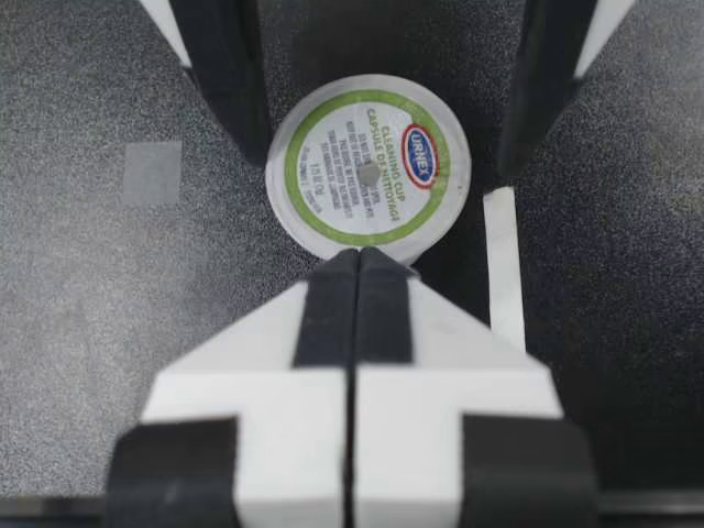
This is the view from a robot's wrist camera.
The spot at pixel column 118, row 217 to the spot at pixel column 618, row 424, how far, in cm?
~16.1 centimetres

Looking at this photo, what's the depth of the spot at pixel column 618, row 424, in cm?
~19.3 centimetres

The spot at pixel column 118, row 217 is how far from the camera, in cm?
~22.1 centimetres

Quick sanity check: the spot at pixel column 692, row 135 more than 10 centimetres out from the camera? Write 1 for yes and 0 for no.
1

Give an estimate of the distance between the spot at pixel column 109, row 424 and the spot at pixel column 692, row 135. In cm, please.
~19.4 centimetres

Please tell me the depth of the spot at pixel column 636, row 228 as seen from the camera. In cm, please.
~20.5 centimetres

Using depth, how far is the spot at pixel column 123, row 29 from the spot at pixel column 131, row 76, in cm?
~1.8 centimetres

